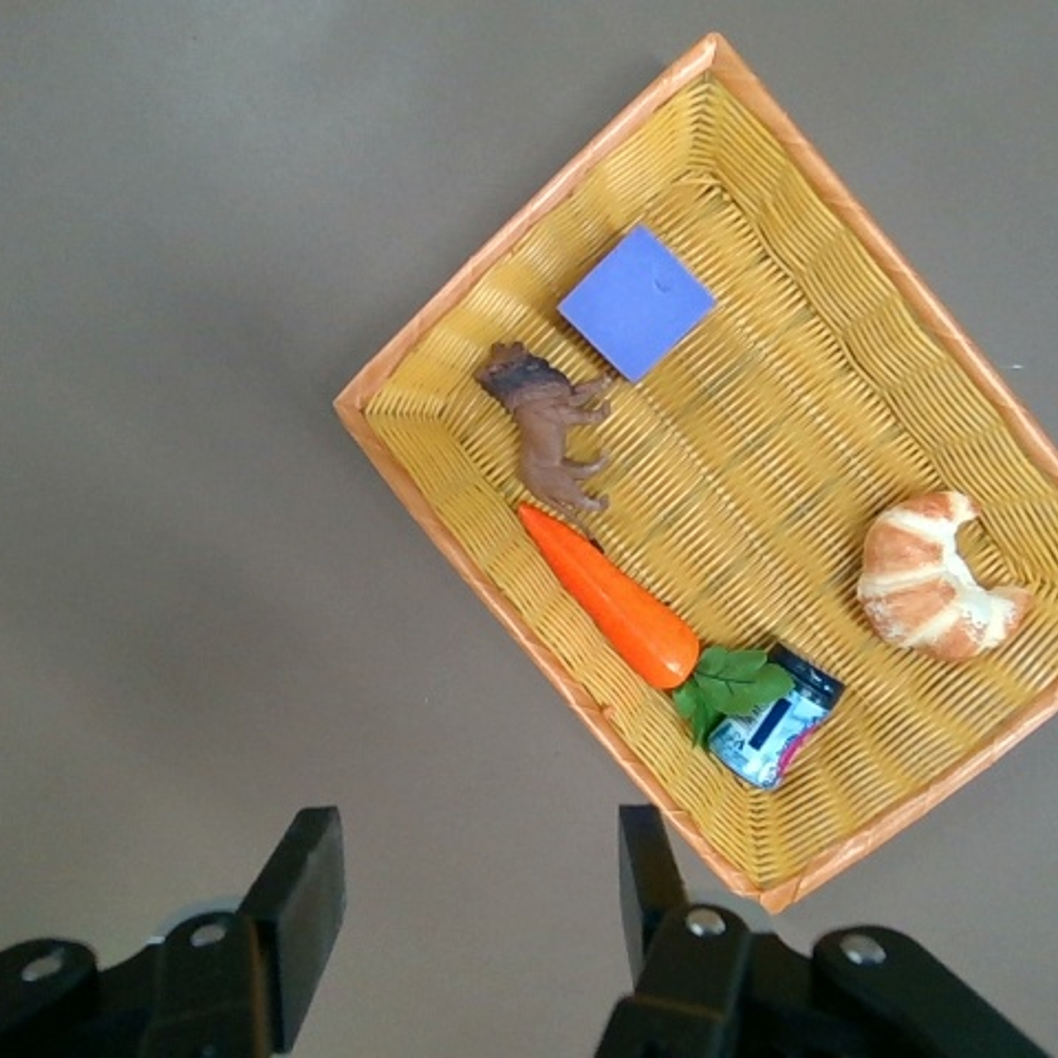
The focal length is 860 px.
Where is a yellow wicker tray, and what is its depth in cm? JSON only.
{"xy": [827, 397], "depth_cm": 50.9}
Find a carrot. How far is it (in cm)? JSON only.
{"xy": [651, 638], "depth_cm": 50.2}
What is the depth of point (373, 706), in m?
0.558
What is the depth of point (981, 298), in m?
0.499
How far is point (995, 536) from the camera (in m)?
0.495
